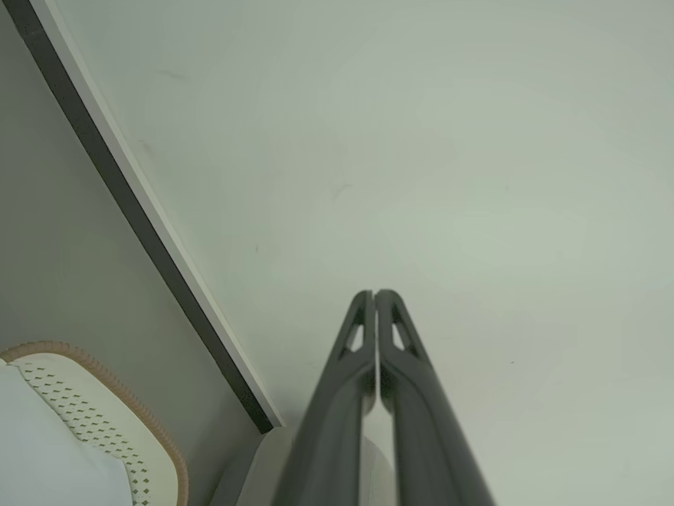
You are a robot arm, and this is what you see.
Checking: how far is the spot at pixel [103, 451] from my camera right now?
462 mm.
What's the camera's distance to the spot at pixel [438, 8]?
446 mm.
in the picture how much farther away the spot at pixel [468, 405] is than the spot at pixel [485, 238]
178 mm.
